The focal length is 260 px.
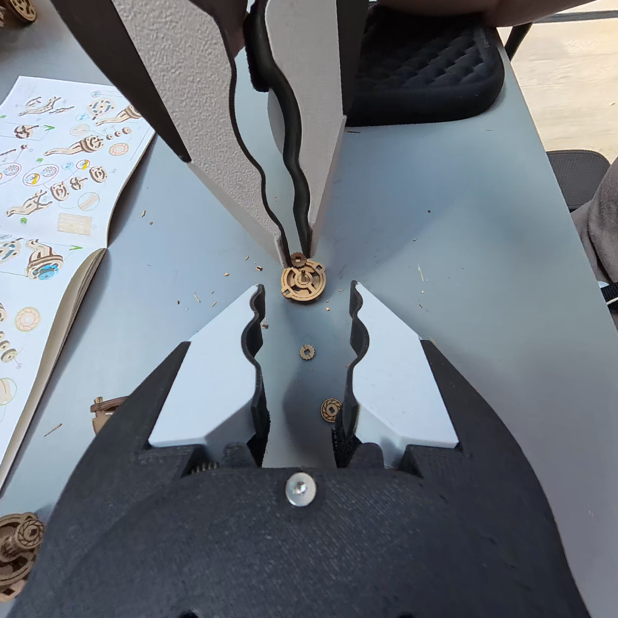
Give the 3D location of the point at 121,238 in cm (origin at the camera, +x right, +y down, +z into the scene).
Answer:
(-13.4, -5.1, 18.5)

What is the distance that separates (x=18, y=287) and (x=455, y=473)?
9.40 inches

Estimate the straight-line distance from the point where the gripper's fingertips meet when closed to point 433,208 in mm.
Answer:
116

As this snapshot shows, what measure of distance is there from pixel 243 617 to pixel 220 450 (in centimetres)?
3.3

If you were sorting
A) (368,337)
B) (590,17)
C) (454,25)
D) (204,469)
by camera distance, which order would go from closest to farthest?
1. (204,469)
2. (368,337)
3. (454,25)
4. (590,17)

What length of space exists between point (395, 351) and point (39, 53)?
1.327 ft

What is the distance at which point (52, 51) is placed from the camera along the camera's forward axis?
24.1cm

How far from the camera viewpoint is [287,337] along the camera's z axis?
164 millimetres

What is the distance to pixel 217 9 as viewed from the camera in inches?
3.60

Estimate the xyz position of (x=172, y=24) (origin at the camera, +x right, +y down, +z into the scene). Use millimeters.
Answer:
(-39, -81, 74)

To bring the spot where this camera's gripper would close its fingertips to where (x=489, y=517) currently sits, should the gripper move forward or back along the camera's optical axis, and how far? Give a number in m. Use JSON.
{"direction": "back", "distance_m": 0.103}

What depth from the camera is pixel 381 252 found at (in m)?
0.181

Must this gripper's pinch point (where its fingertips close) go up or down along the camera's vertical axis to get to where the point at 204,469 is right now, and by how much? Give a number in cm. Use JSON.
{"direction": "down", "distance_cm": 5.5}

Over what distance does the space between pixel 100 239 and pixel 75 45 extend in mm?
220

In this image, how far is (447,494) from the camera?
5.3 centimetres

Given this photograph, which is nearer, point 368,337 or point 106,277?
point 368,337

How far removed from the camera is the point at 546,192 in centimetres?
19.4

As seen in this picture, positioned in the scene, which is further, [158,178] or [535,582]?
[158,178]

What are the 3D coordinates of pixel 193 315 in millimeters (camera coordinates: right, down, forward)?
(-75, 4, 168)

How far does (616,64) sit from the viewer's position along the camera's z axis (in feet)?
4.198

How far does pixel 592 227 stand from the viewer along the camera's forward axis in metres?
0.215

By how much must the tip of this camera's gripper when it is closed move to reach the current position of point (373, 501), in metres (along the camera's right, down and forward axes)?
(0.013, 0.050, -0.104)

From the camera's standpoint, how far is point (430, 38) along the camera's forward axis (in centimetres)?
21.8

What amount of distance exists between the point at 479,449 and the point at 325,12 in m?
0.136

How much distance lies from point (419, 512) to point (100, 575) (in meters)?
0.053

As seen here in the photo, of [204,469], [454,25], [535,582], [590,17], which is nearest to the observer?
[535,582]

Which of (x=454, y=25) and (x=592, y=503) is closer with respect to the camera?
(x=592, y=503)
